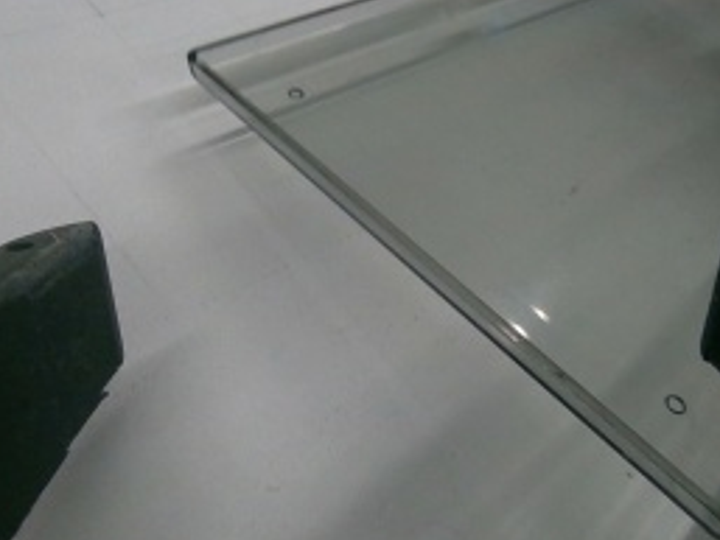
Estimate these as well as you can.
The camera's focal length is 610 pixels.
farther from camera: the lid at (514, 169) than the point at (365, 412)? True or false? True.
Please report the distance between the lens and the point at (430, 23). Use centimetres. 18.3 cm.
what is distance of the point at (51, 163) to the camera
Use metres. 0.123 m.
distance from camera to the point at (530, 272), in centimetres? 14.2 cm.
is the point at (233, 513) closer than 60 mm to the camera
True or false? False.
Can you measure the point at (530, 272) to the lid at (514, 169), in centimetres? 3.3 cm.
